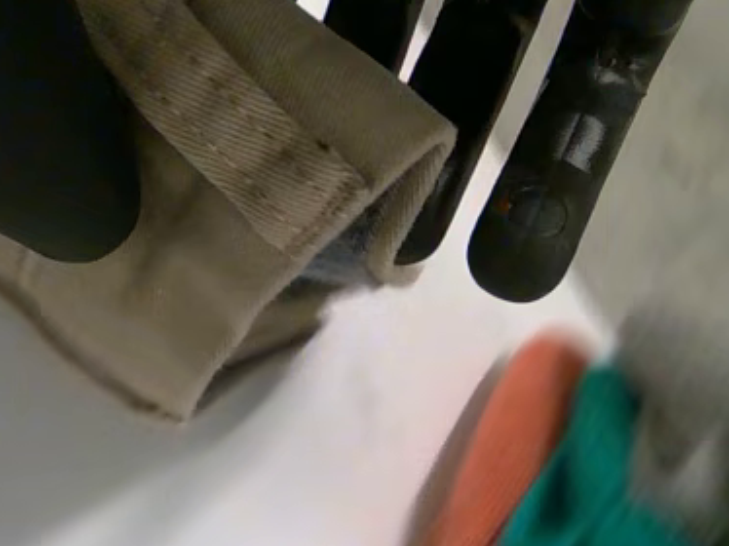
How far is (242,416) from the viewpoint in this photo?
0.229 meters

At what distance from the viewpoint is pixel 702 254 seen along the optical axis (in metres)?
0.623

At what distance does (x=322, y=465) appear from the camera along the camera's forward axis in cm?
24.7

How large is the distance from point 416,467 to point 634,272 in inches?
16.74

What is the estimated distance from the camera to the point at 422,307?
1.117 feet

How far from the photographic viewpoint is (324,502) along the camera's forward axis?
9.43 inches

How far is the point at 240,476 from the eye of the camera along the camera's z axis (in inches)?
8.57

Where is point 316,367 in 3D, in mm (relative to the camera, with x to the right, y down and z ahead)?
(-17, 33, 266)

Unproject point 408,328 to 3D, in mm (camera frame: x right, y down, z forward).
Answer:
(18, 23, 323)

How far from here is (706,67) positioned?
0.588 metres

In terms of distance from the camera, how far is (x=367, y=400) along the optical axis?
0.917 feet

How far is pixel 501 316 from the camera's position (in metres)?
0.403

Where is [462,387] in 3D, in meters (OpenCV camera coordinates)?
(0.042, 0.049, 0.337)
